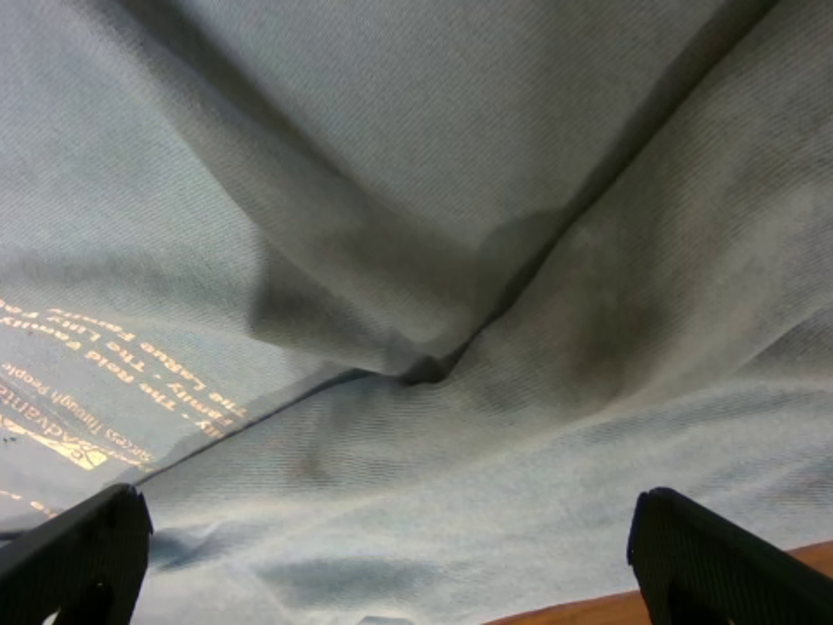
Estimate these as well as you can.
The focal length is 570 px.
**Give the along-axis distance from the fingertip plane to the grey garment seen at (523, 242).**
Close to 38 mm.

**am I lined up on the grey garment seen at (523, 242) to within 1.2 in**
no

